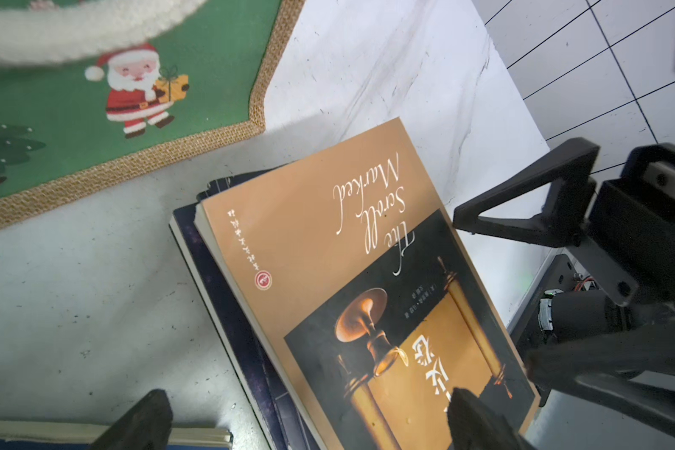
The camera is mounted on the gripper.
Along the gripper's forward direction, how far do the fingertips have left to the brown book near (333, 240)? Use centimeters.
Roughly 6.8 centimeters.
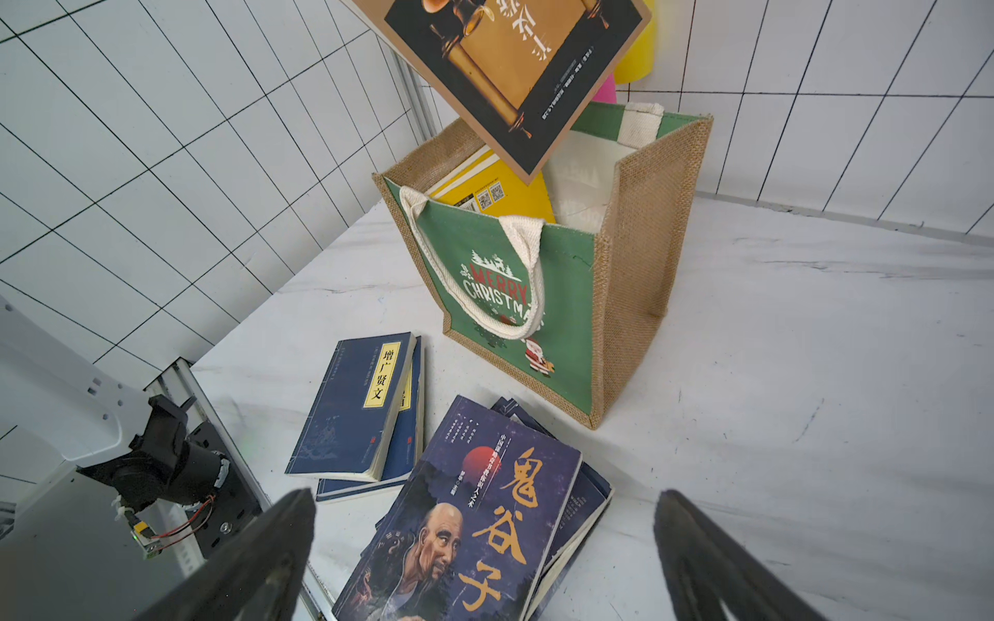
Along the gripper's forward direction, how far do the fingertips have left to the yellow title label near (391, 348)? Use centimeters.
Roughly 35.4 centimeters.
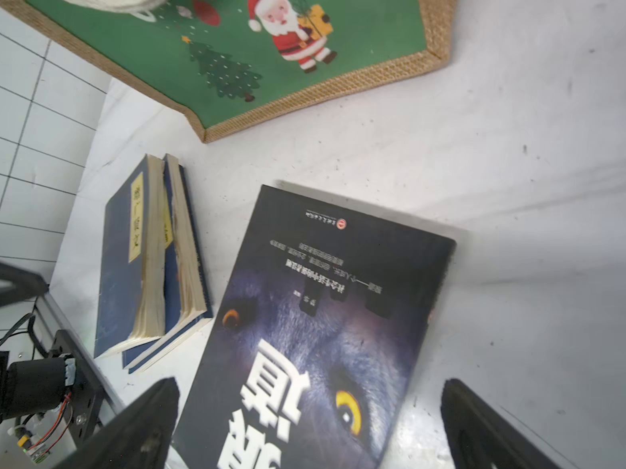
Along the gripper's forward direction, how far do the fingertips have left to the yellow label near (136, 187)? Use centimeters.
Roughly 23.2 centimeters.
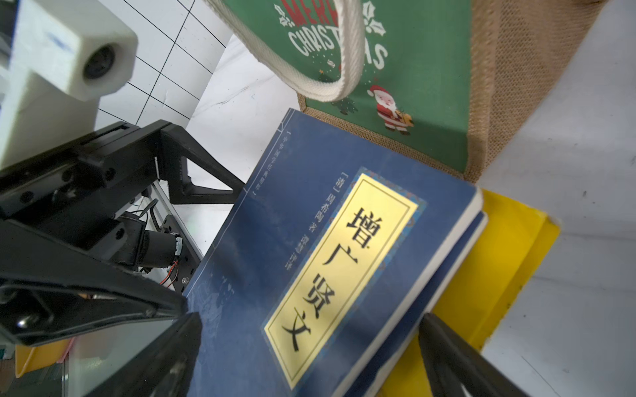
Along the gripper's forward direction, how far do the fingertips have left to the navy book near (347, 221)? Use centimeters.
Roughly 2.6 centimeters.
